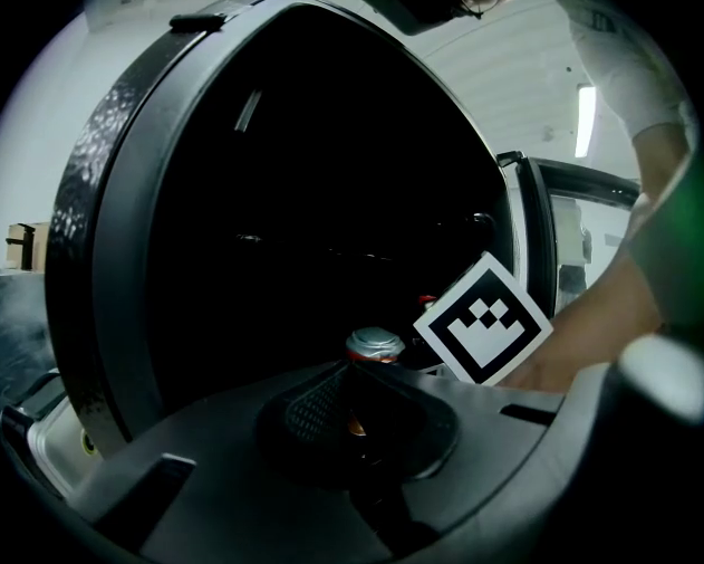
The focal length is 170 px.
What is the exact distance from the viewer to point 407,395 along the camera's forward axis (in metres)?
0.066

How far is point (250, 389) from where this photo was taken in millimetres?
68

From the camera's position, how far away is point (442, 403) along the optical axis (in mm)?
60

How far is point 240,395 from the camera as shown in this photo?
0.062 meters

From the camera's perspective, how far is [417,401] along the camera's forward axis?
0.063m

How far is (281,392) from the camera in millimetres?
70

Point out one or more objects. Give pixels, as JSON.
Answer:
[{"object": "dark open fridge", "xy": [327, 219]}, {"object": "drink can", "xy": [375, 345]}]

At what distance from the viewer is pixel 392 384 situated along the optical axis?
7.5 centimetres

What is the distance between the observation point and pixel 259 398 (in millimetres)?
64
